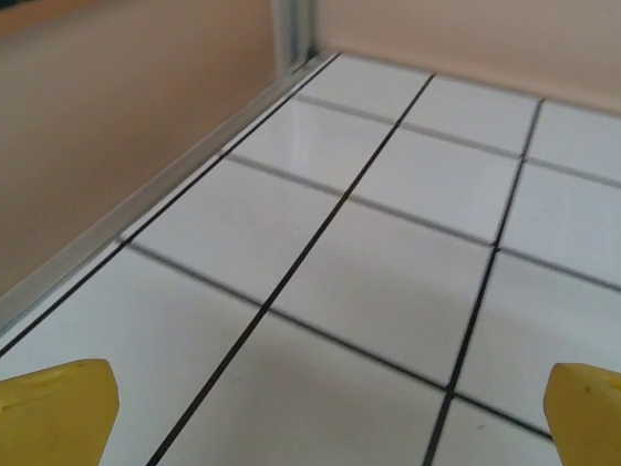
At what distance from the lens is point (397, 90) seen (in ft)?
1.301

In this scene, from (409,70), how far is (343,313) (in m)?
0.293

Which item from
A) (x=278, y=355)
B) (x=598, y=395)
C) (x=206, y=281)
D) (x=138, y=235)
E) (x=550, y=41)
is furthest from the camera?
(x=550, y=41)

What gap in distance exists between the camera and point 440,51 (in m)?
0.431

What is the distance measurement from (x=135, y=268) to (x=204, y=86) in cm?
18.9

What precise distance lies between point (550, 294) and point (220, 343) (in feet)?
0.585

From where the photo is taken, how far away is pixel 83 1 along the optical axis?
271mm

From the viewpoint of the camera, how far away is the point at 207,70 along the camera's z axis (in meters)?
0.373

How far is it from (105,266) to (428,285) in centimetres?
18.5

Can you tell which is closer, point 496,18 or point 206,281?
point 206,281

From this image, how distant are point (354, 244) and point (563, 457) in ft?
0.604

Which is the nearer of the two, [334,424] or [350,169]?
[334,424]

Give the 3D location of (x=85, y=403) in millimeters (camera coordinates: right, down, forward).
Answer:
(-43, 33, 86)

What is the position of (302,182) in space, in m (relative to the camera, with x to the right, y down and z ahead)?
(-0.005, -0.036, 0.309)

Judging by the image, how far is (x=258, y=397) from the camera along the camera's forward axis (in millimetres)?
200

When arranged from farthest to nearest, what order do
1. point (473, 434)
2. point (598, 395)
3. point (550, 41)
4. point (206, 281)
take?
1. point (550, 41)
2. point (206, 281)
3. point (473, 434)
4. point (598, 395)

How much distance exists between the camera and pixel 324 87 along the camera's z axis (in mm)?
400

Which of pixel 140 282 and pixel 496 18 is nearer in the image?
pixel 140 282

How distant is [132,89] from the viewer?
313mm

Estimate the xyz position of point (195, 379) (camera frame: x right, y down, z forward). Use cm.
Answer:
(-5.4, 6.8, 20.7)

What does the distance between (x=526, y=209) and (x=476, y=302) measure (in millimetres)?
90

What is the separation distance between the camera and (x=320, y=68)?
0.431 metres

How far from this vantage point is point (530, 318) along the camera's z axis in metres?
0.226
